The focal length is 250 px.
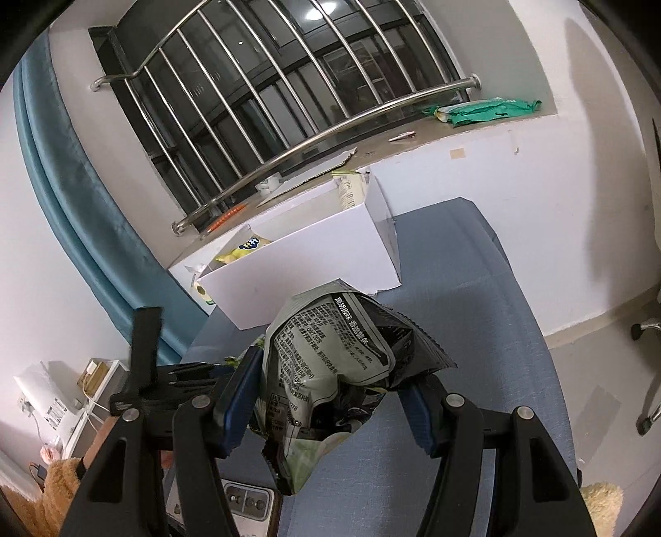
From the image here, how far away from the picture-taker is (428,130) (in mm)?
481

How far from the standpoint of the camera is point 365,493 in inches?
5.61

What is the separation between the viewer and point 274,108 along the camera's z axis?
78.3 cm

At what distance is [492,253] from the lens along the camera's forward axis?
0.271 m

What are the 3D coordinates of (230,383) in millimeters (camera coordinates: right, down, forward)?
(-33, 34, 79)

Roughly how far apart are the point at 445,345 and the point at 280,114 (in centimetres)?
95.7

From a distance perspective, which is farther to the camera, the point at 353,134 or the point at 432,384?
the point at 353,134

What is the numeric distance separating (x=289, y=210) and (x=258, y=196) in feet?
1.495

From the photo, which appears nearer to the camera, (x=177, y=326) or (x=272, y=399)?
(x=272, y=399)

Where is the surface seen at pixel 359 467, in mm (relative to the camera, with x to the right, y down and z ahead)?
(27, 145, 164)

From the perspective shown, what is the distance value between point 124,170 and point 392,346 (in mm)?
1077

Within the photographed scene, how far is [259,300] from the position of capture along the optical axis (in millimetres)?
363

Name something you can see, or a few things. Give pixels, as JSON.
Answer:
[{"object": "dark window", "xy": [265, 83]}, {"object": "cluttered sill", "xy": [417, 139]}, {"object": "blue curtain", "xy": [70, 198]}]

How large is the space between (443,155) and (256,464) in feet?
1.768

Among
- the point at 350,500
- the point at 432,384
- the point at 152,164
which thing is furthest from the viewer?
the point at 152,164

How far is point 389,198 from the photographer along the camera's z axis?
46.6 cm

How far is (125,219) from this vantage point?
23.75 inches

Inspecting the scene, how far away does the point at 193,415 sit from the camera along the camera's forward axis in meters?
0.060
